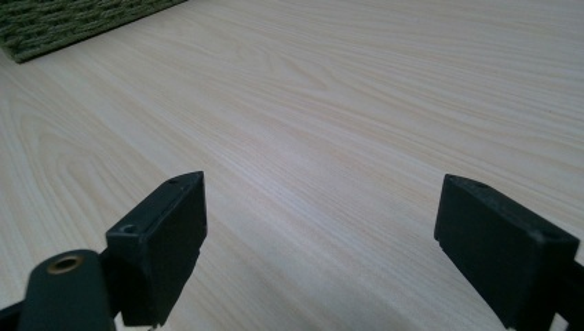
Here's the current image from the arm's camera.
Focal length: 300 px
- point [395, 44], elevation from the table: 0.00 meters
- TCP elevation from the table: 0.05 meters
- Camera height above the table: 0.13 meters
